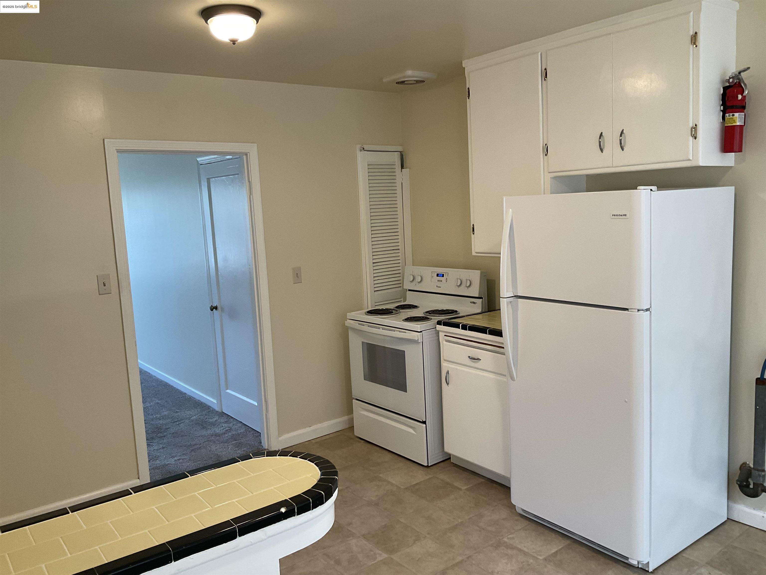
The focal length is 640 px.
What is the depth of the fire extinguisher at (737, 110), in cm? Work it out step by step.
Opposite edges: (736, 71), (730, 153)
Real size ≈ 37.1 cm
Size in pixels = √((736 − 730)² + (153 − 71)²) = 82 px
Depth = focal length × real size / size in pixels = 640 × 37.1 / 82 = 289.6 cm
